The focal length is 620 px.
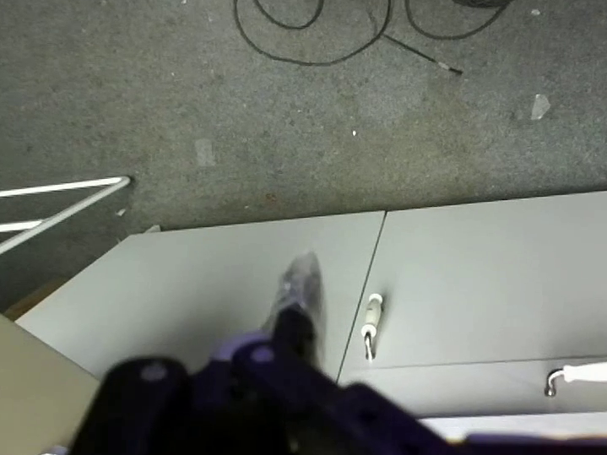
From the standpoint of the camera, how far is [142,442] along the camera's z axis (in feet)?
0.30

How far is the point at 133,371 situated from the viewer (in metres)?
0.11

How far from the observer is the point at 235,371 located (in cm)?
11.4

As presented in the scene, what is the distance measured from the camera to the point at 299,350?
12.4 cm
